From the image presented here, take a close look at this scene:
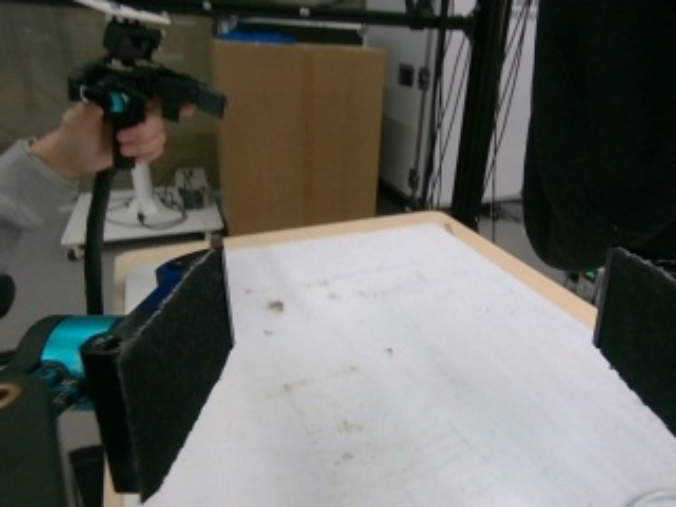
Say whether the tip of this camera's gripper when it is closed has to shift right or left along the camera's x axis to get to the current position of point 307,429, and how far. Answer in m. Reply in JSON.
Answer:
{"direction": "left", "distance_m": 0.041}

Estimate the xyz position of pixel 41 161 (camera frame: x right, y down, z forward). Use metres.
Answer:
(-0.314, -0.098, 0.504)

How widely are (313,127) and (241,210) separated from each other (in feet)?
1.660

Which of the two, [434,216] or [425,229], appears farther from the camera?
[434,216]

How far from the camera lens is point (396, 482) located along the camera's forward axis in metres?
0.346

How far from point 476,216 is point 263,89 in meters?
1.039

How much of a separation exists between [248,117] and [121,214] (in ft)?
2.826

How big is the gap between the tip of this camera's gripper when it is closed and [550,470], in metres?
0.333

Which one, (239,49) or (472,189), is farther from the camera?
(239,49)

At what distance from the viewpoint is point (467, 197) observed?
5.208 ft

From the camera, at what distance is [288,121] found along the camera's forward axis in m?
2.053

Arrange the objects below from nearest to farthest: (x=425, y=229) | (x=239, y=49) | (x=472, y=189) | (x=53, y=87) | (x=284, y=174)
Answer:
(x=425, y=229) → (x=472, y=189) → (x=239, y=49) → (x=284, y=174) → (x=53, y=87)

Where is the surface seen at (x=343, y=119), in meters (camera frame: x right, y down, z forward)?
(0.027, -0.620, 2.125)

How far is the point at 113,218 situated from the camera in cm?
227.6

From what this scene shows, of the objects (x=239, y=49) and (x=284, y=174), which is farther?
(x=284, y=174)

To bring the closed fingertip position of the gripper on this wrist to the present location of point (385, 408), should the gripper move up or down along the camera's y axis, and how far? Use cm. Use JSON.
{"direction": "down", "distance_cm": 13.4}

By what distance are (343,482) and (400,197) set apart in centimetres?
241.3

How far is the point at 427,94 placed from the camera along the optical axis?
224.3 centimetres

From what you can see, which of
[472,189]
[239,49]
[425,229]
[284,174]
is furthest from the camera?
[284,174]

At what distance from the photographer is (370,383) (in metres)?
0.445

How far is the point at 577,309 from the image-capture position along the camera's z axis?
570mm

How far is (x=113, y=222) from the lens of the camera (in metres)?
2.226

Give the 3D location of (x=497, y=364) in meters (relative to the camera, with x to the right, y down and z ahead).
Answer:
(0.167, 0.116, 0.472)

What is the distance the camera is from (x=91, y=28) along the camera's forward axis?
7.705 ft

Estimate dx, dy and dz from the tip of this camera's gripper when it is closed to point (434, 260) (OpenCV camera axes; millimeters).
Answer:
(131, 5, 580)

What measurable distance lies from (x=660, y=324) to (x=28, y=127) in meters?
2.927

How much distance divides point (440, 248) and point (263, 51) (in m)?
1.493
